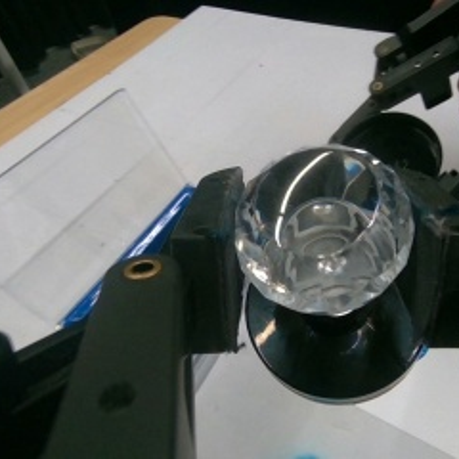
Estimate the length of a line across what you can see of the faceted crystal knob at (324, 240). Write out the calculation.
Real size ≈ 4.0 cm
Edge pixels: (324, 148), (324, 314)
Apparent size = 314 − 148 = 166 px
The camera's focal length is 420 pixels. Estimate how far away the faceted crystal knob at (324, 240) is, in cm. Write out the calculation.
Distance = focal length × real size ÷ apparent size = 420 × 4.0 ÷ 166 = 10.1 cm
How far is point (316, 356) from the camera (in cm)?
10.1
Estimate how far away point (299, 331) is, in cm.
10.3
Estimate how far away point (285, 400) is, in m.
0.224
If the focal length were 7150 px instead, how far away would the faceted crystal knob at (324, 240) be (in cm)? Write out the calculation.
Distance = focal length × real size ÷ apparent size = 7150 × 4.0 ÷ 166 = 172.3 cm
